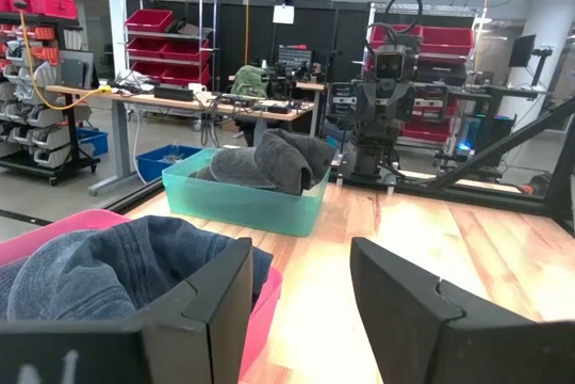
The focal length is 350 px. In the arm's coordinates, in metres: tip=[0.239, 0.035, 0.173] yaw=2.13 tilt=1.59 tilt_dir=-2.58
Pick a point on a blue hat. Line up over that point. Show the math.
Blue hat: at (110, 272)
Where the gripper would land: below the picture
Gap right in the picture: about -0.108 m
Gap up in the picture: about 0.096 m
Picture right, in the arm's axes = (cos(yaw), sin(yaw)) = (cos(2.13), sin(2.13)) = (-0.531, 0.848)
Picture up, in the arm's axes = (-sin(yaw), cos(yaw)) = (-0.848, -0.531)
Move = gap right * picture right + gap up * picture up = -0.108 * (-0.531, 0.848) + 0.096 * (-0.848, -0.531) = (-0.024, -0.143) m
New position = tip + move = (0.239, 0.035) + (-0.024, -0.143) = (0.215, -0.108) m
Distance to move = sqrt((-0.024)^2 + (-0.143)^2) = 0.145 m
Lined up already (within 0.02 m)? 0.145 >= 0.02, so no
